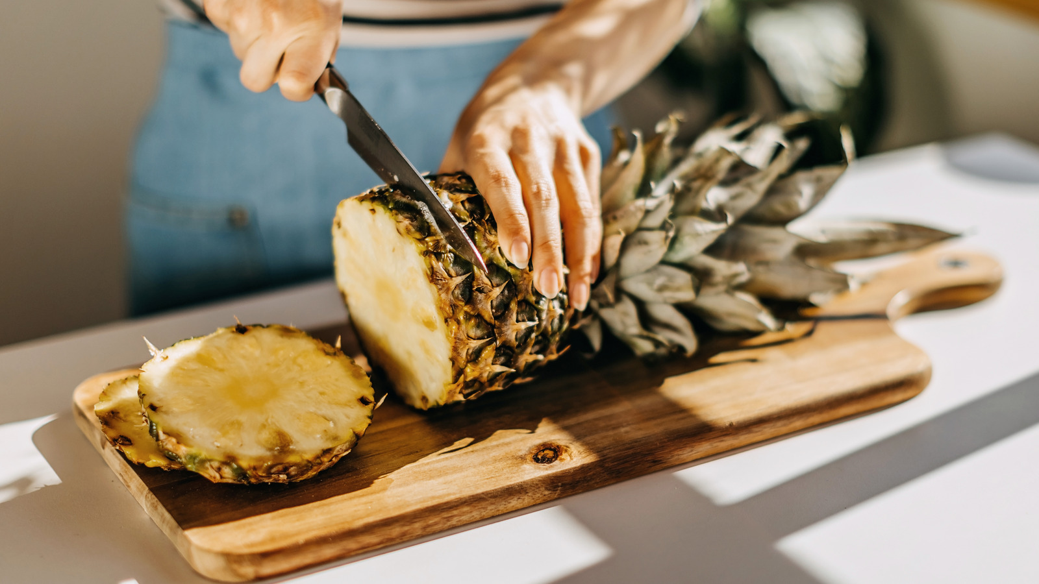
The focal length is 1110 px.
Operator: Grasp planning: width of the pineapple @ <649, 260>? In centimetres, please. Digits only.
Robot: 11.8
Operator: Depth estimate for the knife @ <391, 161>, please. In centimetres, please. Digits only.
Robot: 54.1
Operator: In the real world which is larger: the pineapple slice @ <254, 403> or the pineapple @ <649, 260>?
Robot: pineapple
